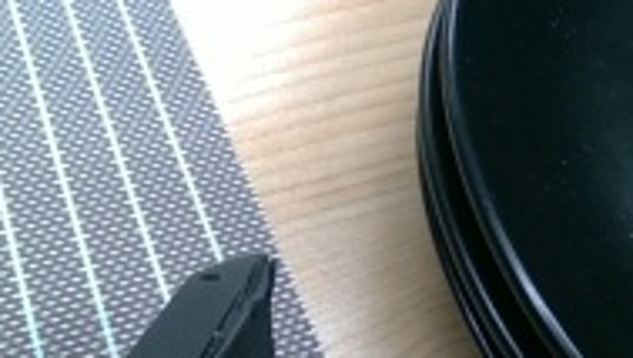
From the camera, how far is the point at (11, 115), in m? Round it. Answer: around 0.18 m
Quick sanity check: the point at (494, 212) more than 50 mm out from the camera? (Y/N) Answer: Y
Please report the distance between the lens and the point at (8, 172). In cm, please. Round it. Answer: around 17 cm
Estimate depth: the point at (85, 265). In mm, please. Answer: around 154 mm
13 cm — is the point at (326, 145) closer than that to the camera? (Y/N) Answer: N
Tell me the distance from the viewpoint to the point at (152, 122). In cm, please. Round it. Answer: around 18 cm
